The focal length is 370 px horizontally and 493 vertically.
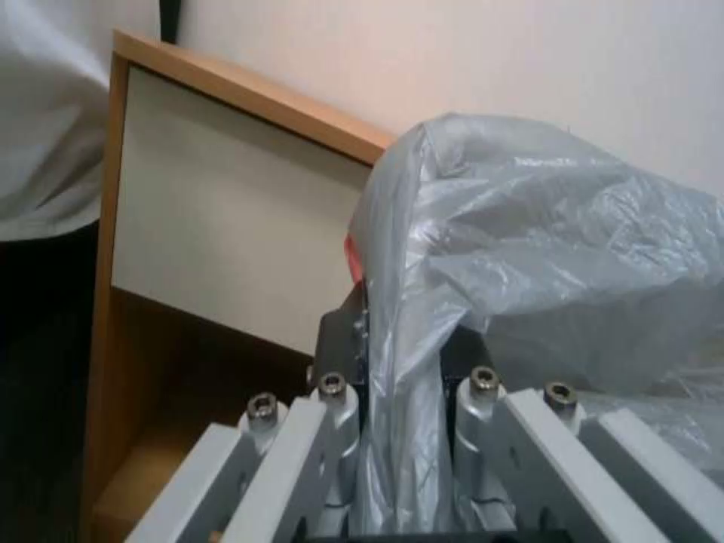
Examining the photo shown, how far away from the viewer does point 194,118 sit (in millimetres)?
306

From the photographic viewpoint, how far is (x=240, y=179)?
322 mm

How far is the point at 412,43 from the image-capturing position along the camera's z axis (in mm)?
586

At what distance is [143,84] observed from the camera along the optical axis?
297 mm

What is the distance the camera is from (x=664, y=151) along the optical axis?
638 millimetres

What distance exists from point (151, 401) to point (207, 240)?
29.9 cm

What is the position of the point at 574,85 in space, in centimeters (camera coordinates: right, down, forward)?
(35.8, -24.3, 60.8)

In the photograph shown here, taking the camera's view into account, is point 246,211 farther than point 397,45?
No

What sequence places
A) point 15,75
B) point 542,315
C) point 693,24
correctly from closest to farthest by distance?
point 542,315 < point 15,75 < point 693,24

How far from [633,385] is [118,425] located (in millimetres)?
506

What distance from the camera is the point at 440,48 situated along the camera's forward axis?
0.59m

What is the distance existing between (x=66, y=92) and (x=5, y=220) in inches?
3.96

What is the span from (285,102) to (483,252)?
0.21 meters

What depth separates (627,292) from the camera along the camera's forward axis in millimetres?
146

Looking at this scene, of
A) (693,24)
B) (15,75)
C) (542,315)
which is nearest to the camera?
(542,315)

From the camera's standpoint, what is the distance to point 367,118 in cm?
61.0

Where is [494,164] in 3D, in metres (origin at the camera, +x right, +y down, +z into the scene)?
(0.055, -0.035, 0.152)

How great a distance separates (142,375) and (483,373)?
48.5 cm

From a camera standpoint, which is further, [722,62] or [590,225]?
[722,62]

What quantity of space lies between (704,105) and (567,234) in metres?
0.71

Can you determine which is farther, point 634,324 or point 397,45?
point 397,45

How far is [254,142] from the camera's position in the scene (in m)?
0.31

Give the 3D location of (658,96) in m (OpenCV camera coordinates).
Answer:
(0.505, -0.233, 0.614)
